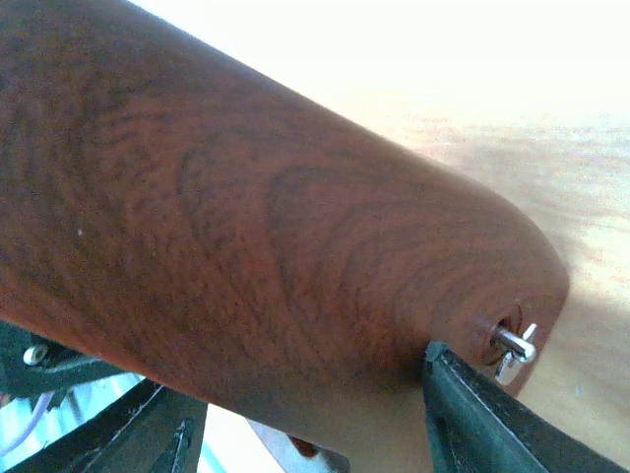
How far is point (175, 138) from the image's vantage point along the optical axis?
0.206 ft

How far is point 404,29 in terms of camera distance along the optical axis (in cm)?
24.2

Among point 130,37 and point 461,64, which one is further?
point 461,64

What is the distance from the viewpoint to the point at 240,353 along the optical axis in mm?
73

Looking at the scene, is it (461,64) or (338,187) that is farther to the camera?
(461,64)

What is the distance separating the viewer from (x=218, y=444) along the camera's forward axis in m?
0.207

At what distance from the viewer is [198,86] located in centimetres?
6.5

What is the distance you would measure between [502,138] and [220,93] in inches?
5.80

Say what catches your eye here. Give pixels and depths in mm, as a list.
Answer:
- metronome (246, 216): 69 mm
- winding key (514, 345): 113 mm

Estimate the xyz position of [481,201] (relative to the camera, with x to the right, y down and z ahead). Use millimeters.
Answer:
(47, -9, 107)

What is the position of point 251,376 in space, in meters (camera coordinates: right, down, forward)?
(-0.012, 0.028, 0.075)

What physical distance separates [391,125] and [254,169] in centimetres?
16.6

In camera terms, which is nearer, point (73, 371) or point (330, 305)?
point (330, 305)

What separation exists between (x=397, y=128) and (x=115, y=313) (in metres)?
0.186

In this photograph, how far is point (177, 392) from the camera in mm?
75

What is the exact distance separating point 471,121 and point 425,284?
124 mm

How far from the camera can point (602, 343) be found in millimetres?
123

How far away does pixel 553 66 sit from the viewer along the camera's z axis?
17.0cm
